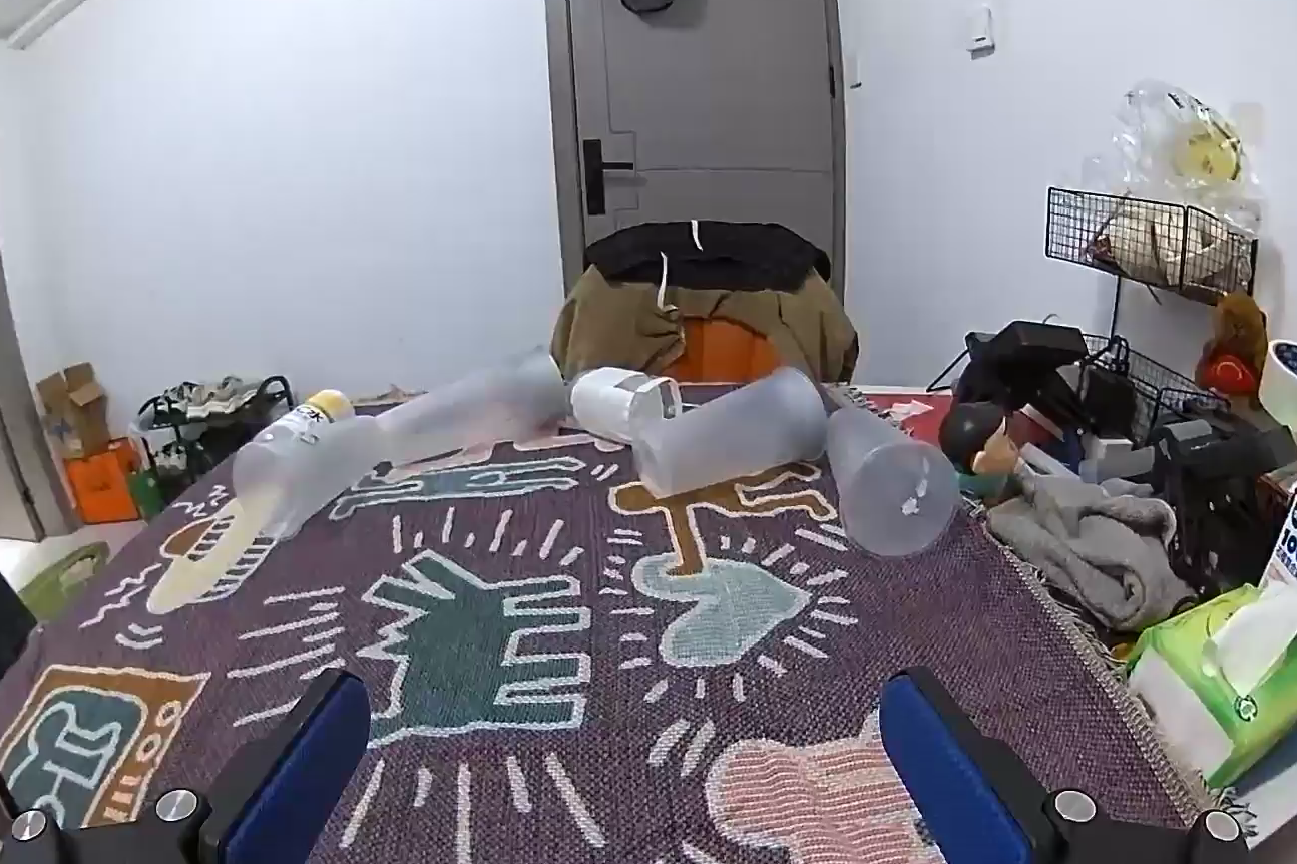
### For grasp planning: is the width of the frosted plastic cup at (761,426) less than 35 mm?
no

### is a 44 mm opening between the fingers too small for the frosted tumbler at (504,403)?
yes

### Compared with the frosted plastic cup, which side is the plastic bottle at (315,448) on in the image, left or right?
left

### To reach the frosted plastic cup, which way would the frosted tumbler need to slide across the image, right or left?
right

